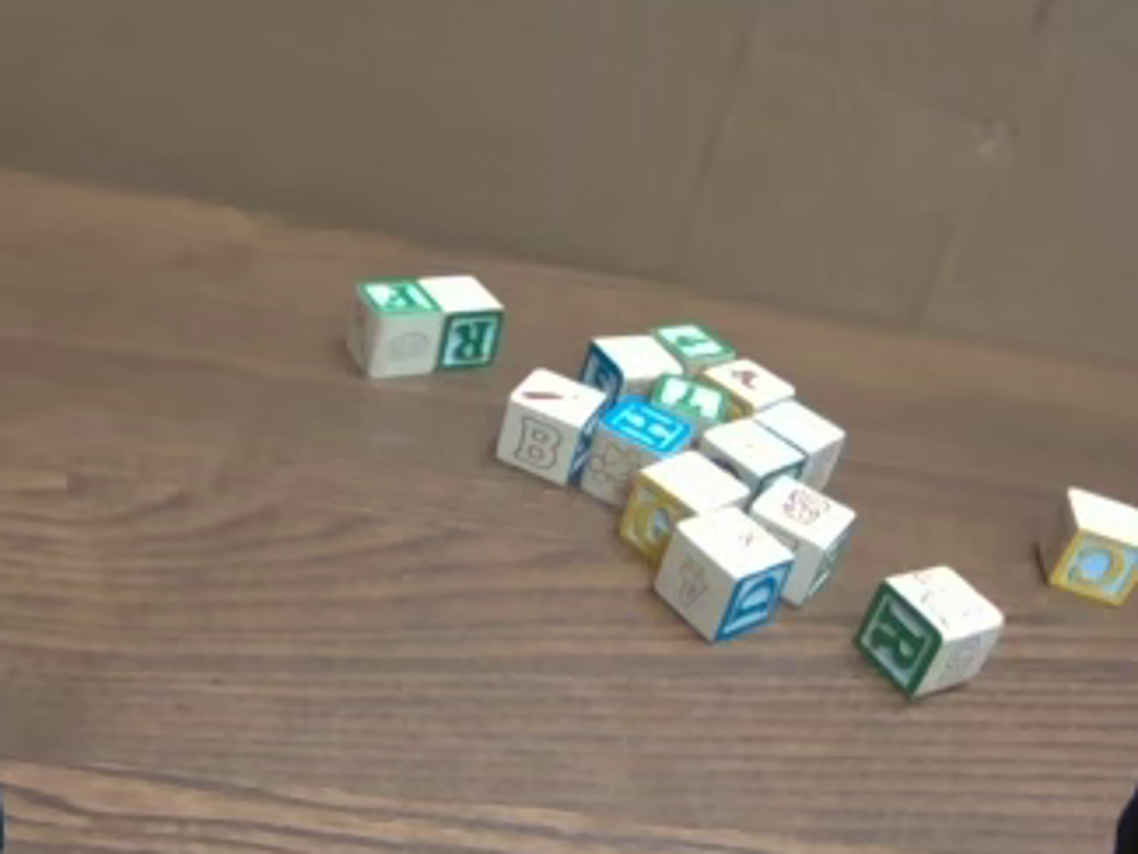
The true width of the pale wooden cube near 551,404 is 3.5 cm.
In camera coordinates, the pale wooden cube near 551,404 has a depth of 42.6 cm.
